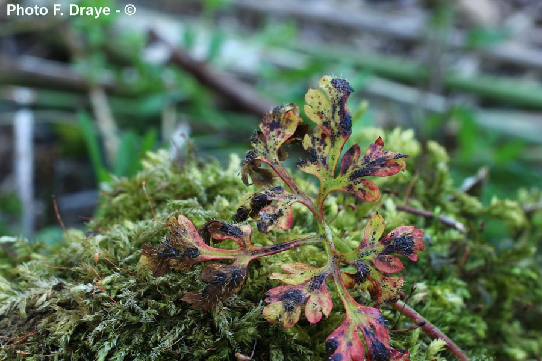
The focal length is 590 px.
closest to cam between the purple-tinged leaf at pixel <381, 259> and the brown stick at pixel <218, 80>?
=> the purple-tinged leaf
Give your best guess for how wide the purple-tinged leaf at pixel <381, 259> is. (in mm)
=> ~15 mm
